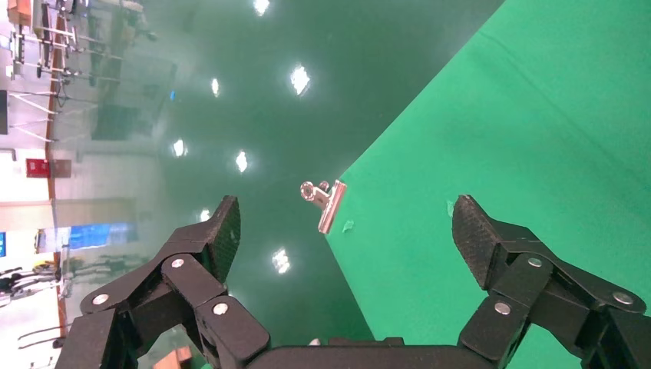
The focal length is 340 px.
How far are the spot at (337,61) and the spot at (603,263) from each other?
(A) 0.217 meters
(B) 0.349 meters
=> B
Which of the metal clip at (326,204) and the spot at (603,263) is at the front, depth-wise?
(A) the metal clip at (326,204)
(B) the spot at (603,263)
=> B
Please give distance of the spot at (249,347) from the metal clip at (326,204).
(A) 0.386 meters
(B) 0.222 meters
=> A
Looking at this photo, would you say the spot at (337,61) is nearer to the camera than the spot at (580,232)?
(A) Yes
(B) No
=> B
